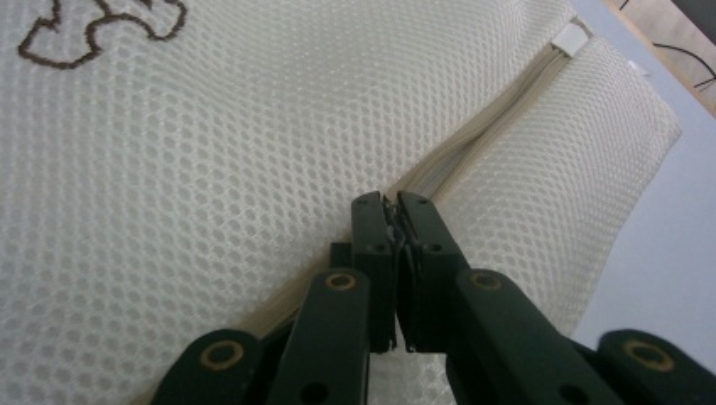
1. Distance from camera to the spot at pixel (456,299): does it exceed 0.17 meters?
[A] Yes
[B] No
B
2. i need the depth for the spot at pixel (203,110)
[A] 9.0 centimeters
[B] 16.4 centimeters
A
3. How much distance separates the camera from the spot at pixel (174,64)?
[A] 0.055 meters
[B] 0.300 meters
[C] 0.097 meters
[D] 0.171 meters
C
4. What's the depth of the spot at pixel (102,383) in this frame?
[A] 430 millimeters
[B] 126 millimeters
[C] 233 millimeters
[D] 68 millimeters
D
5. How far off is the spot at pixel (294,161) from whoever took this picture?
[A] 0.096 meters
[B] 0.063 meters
A
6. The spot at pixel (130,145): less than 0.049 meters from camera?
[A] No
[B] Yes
A
